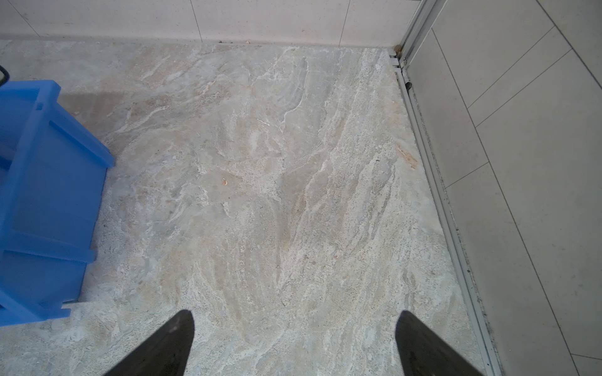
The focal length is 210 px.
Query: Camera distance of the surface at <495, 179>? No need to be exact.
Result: Around 32 centimetres.
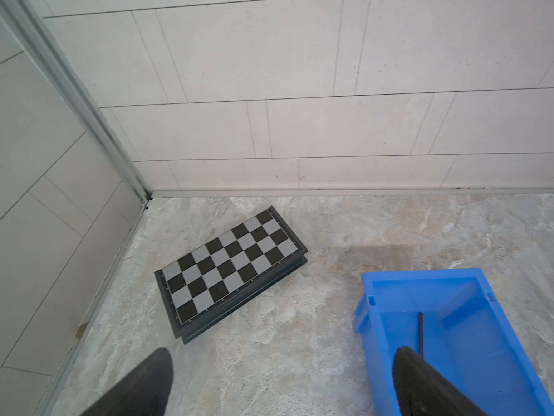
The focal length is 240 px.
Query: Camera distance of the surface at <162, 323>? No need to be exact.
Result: Around 41 centimetres.
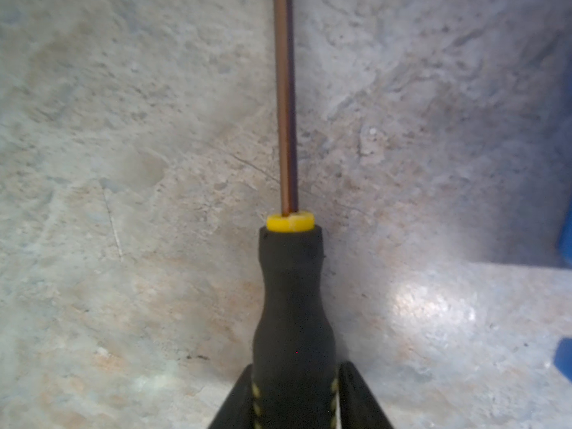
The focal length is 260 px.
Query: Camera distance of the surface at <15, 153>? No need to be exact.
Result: Around 9 centimetres.
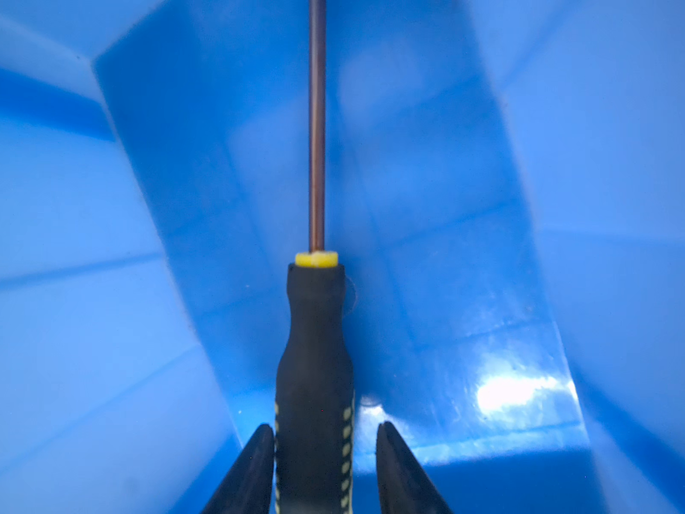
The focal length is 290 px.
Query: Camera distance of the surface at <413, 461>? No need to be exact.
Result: Around 7 centimetres.
